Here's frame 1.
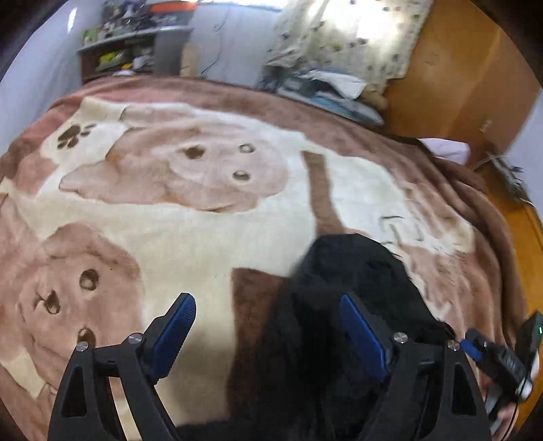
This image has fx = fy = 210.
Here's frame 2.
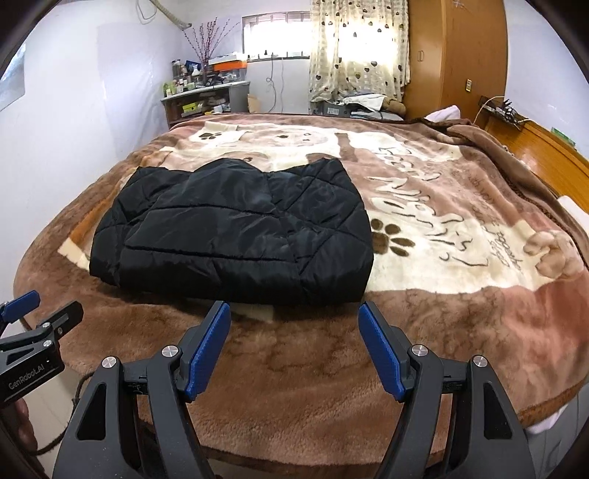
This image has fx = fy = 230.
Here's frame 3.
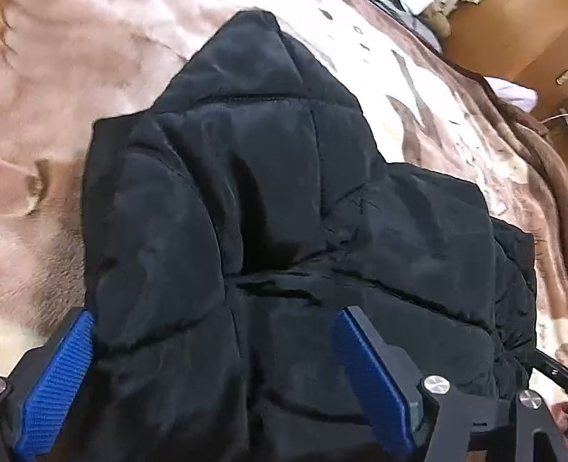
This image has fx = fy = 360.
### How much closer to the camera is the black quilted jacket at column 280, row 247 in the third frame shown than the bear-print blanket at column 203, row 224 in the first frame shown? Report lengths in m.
0.116 metres

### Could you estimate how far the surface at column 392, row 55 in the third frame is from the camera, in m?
0.860 metres

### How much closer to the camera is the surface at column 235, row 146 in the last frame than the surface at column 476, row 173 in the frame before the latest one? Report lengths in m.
0.386 metres

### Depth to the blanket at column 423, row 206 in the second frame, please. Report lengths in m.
0.447 metres

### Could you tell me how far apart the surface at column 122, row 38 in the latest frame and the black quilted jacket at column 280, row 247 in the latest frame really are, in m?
0.261 metres

